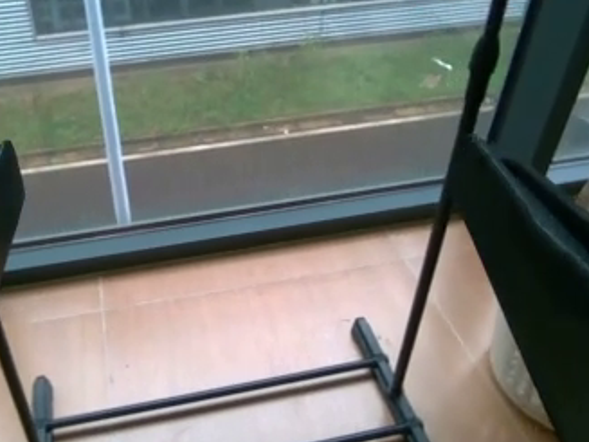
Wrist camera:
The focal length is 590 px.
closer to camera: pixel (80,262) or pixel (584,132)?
pixel (80,262)
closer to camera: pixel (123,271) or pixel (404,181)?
pixel (123,271)
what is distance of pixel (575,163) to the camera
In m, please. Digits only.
1.76
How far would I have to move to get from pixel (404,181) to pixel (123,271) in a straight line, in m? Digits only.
0.80
